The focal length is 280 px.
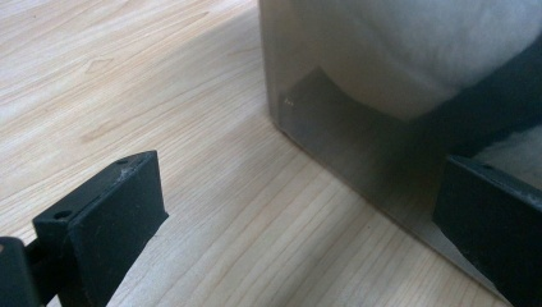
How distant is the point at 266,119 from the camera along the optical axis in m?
0.184

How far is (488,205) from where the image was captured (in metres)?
0.072

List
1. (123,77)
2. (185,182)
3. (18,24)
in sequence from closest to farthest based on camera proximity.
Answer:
(185,182) < (123,77) < (18,24)

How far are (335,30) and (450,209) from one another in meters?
0.069

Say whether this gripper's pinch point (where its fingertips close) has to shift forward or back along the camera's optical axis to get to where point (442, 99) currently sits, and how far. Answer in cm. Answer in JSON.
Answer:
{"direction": "back", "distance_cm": 2.7}

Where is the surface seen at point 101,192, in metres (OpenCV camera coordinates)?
(-0.041, 0.009, 0.067)

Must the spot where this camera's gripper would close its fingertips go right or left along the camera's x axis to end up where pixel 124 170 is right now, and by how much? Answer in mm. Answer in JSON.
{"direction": "left", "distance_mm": 51}

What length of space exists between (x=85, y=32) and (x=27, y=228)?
16.4cm

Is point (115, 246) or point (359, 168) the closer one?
point (115, 246)

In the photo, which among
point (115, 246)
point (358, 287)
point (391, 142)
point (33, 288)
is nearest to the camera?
point (33, 288)

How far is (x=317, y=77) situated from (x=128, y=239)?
95mm

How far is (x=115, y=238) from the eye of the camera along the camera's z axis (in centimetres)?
7.1

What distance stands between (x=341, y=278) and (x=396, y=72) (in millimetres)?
97

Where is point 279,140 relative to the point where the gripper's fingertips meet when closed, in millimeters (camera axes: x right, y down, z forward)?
(-5, -11, 64)

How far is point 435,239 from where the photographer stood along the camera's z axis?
0.437 feet

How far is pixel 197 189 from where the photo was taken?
0.155 meters

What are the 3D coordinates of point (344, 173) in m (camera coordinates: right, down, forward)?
(0.042, 0.011, 0.158)

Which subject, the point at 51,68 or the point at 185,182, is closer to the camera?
the point at 185,182

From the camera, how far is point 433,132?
92 millimetres

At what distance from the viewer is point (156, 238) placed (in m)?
0.140

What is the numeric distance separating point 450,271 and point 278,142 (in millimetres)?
114

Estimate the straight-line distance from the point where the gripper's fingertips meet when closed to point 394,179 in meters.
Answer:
0.049

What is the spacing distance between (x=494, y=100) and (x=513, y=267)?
4.5cm

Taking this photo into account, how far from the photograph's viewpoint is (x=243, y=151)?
170 mm

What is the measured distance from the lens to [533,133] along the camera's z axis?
74 mm

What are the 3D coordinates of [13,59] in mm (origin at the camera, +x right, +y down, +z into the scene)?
(-191, -70, 205)

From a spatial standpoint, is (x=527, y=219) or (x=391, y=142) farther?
(x=391, y=142)
